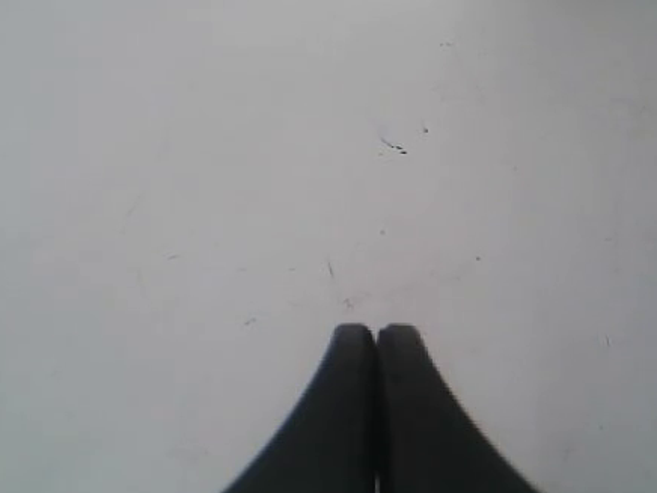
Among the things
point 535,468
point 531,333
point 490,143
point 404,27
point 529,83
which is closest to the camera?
point 535,468

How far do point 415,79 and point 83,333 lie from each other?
0.186 meters

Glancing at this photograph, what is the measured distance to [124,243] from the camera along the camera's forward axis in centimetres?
30.2

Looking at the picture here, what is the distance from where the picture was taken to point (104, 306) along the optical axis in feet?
0.927

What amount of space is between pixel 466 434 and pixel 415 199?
0.717 ft

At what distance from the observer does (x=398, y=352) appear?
4.16 inches

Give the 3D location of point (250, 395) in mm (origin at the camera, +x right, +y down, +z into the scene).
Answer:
(-25, 49, 253)

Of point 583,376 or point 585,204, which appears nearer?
point 583,376

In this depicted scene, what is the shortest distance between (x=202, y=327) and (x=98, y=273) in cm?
5.2

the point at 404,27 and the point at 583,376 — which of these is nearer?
the point at 583,376

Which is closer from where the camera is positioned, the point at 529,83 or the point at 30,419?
the point at 30,419

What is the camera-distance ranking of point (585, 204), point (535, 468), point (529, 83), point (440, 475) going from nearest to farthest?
point (440, 475) < point (535, 468) < point (585, 204) < point (529, 83)

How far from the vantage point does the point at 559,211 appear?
288mm

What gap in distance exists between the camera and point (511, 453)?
0.230m

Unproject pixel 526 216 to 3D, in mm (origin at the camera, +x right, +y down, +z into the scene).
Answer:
(78, -12, 288)

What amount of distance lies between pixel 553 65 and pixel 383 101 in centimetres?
8.5

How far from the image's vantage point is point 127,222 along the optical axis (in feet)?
1.014

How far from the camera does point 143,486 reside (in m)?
0.238

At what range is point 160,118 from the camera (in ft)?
1.149

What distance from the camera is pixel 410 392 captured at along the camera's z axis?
94mm

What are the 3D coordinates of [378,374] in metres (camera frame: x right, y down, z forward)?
(0.007, 0.017, 0.099)

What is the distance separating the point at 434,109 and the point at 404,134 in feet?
0.072

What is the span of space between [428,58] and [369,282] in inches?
5.48
